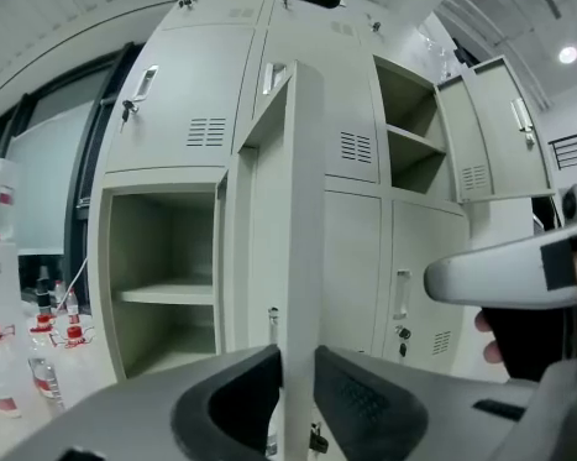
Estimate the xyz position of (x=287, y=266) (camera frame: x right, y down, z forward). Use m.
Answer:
(-0.001, 0.018, 0.094)

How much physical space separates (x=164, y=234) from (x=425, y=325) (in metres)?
0.762

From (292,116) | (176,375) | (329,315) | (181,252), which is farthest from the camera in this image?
(181,252)

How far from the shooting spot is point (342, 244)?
33.4 centimetres

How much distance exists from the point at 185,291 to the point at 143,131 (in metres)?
0.323

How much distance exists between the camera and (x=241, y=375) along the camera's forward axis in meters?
0.064

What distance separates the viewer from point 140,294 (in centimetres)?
27.3

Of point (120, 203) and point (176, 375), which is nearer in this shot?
point (176, 375)

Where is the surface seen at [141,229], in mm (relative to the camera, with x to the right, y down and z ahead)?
(-364, -13, 395)

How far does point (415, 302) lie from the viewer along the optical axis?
1.154ft

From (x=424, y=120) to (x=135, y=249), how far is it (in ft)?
3.246

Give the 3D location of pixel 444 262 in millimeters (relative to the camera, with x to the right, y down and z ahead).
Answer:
(84, 15, 81)

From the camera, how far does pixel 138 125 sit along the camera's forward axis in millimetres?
295

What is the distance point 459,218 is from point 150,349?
2.979 feet

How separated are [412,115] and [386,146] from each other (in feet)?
1.494

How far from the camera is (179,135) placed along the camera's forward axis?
30.6 cm

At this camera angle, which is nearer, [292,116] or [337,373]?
[337,373]

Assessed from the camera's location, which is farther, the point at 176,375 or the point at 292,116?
the point at 292,116

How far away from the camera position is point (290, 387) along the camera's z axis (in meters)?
0.085

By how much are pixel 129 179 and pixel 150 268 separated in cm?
25.4

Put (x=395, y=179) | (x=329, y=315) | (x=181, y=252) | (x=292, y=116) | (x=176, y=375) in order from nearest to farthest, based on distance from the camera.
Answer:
(x=176, y=375), (x=292, y=116), (x=329, y=315), (x=181, y=252), (x=395, y=179)

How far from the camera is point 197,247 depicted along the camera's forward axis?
0.551 m

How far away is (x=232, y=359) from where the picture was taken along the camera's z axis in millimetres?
79
